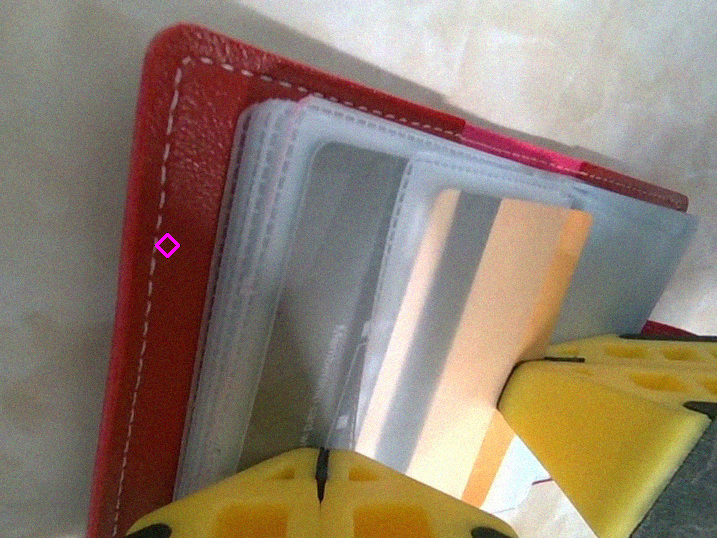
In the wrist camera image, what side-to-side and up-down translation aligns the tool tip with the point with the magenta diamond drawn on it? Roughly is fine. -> Left: 0.02 m and up: 0.05 m
